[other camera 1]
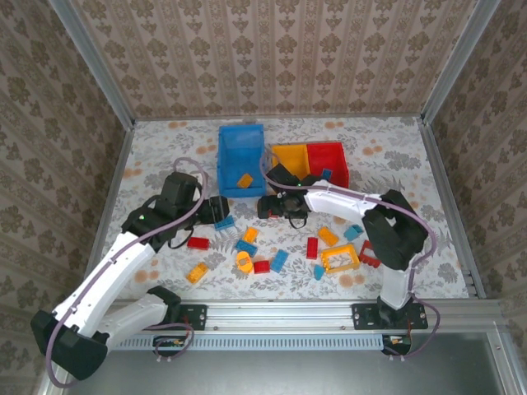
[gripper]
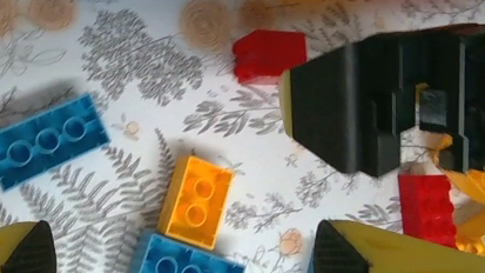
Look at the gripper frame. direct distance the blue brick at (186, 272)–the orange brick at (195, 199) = 0.042 meters
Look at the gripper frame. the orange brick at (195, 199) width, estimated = 0.036 meters
